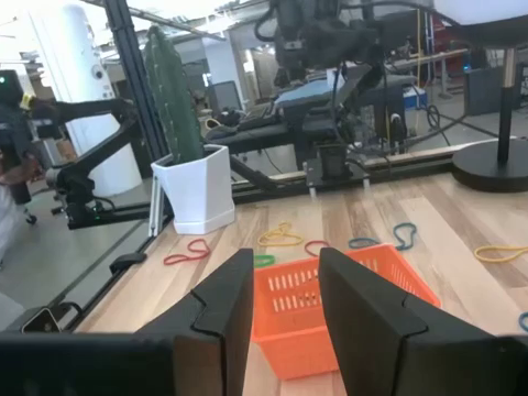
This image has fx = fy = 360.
How close are the fingertips to the basket at (287,340), distance-wise in millimeters?

approx. 192 millimeters

